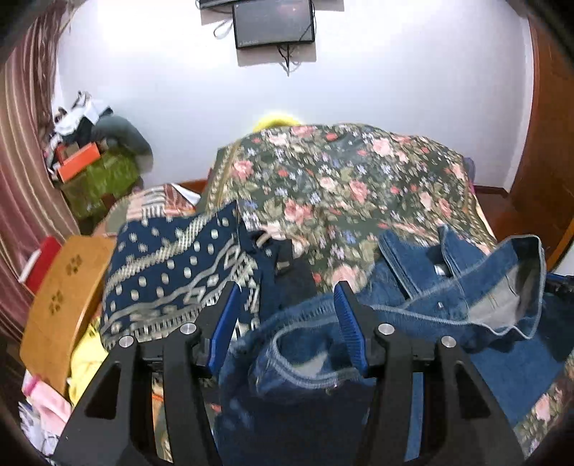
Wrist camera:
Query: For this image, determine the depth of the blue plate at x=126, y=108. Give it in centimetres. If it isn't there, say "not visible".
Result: not visible
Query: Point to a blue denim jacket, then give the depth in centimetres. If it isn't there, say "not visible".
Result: x=445, y=301, 17.9 centimeters
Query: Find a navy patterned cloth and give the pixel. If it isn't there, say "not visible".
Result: x=168, y=272
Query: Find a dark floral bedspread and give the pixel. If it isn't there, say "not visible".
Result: x=344, y=179
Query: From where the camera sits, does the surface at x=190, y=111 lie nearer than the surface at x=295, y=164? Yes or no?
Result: No
